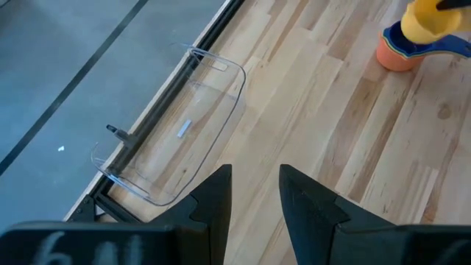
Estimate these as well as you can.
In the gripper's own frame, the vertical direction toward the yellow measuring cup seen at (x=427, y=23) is up.
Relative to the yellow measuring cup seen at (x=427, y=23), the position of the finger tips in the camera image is lower.
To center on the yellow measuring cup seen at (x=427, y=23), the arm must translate right.
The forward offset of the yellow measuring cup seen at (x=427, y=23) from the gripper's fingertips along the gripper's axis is 30.7 cm.
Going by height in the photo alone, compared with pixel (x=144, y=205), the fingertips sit higher.
